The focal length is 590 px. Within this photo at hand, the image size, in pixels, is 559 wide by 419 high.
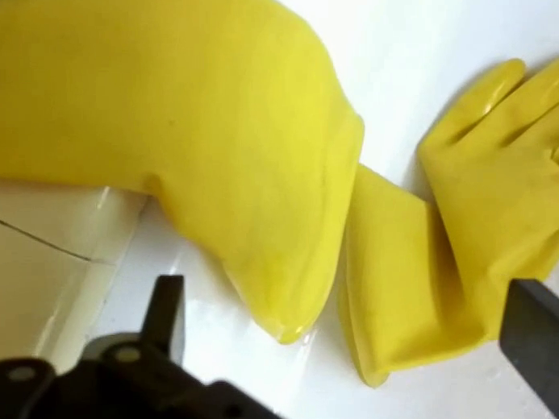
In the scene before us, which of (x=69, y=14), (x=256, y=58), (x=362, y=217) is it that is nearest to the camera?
(x=69, y=14)

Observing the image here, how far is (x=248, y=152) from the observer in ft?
0.67

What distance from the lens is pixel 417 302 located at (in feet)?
1.06

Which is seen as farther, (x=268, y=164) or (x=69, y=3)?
(x=268, y=164)

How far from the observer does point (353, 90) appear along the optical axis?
14.21 inches

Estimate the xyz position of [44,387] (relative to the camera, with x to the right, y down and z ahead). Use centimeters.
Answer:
(-4.1, 3.1, 9.9)

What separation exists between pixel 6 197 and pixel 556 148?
0.28m

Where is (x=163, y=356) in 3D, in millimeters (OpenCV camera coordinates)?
(-23, 29, 114)

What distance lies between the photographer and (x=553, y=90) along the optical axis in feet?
1.16

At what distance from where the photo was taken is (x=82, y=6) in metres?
0.18

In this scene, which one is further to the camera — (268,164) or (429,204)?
(429,204)

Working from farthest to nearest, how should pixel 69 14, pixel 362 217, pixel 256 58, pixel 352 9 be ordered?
pixel 352 9, pixel 362 217, pixel 256 58, pixel 69 14

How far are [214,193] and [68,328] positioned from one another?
0.214 ft

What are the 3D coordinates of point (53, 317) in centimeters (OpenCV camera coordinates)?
(-7.2, 3.4, 18.3)

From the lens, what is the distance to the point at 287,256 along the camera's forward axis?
230mm

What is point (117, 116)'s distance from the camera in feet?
0.59

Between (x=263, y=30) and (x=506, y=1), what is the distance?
0.23 metres

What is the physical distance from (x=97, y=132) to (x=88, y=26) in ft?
0.11

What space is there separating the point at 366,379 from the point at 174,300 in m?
0.22

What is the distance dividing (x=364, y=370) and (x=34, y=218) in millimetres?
208

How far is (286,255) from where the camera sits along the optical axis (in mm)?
228

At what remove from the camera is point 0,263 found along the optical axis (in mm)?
181

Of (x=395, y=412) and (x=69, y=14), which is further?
(x=395, y=412)
